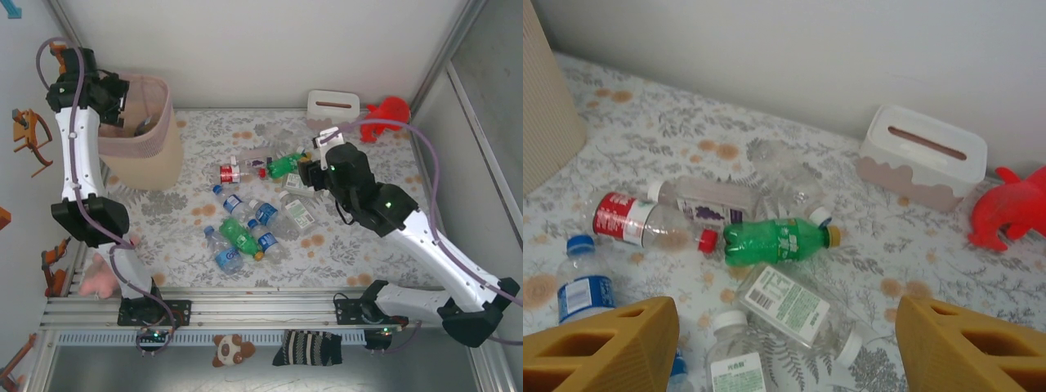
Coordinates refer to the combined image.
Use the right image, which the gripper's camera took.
Tell me the sideways offset of the yellow-capped bottle seen at (x=776, y=239) relative to the end effector.
Left 1.2 cm.
Looking down the gripper's axis, how far ahead of the tips is the yellow-capped bottle seen at (x=776, y=239)?
Approximately 28.1 cm.
